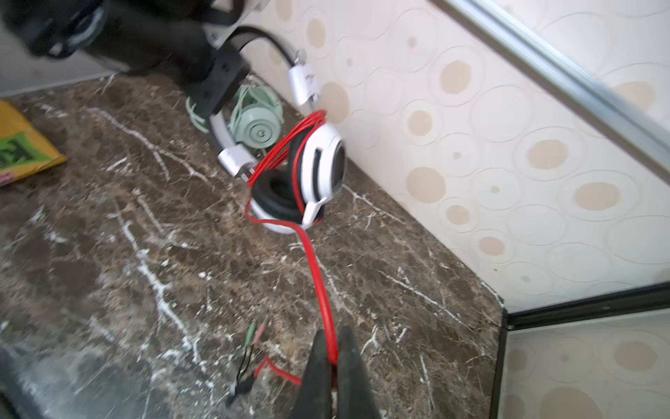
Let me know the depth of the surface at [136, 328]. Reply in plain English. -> The camera is 13.9 inches from the surface at [136, 328].
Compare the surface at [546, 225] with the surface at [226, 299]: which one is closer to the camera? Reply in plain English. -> The surface at [226, 299] is closer.
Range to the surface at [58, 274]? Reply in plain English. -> 13.8 inches, roughly.
